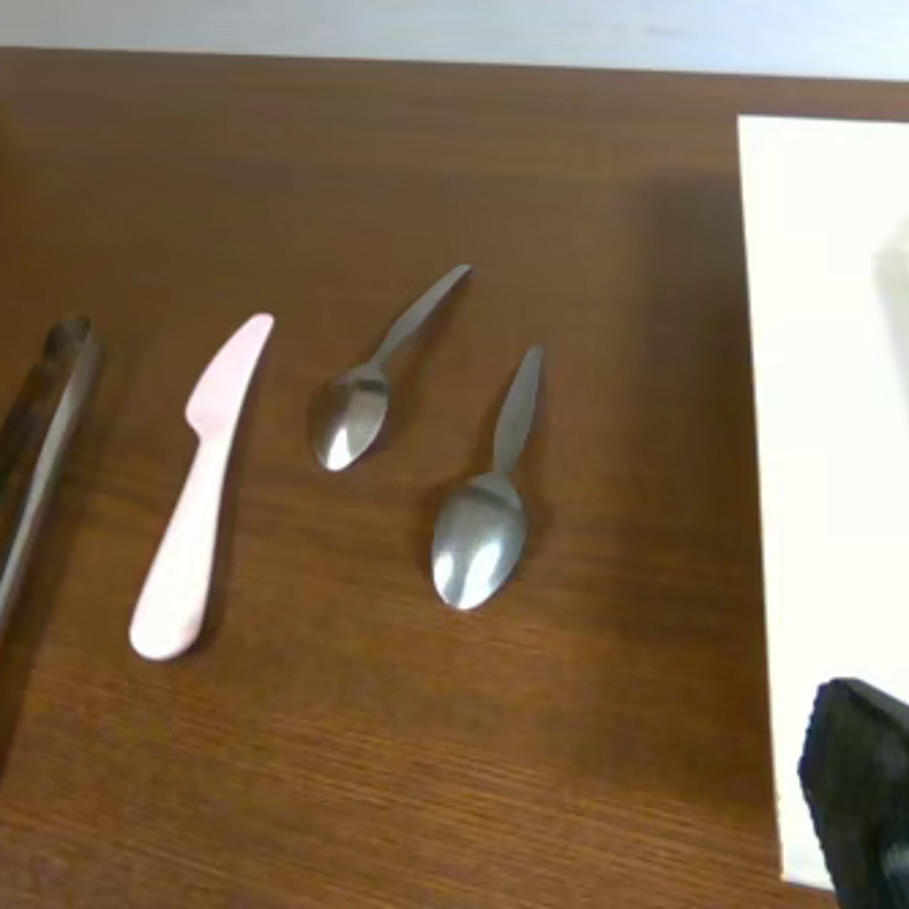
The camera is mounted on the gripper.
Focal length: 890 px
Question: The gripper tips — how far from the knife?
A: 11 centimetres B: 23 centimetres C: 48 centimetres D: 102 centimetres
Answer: B

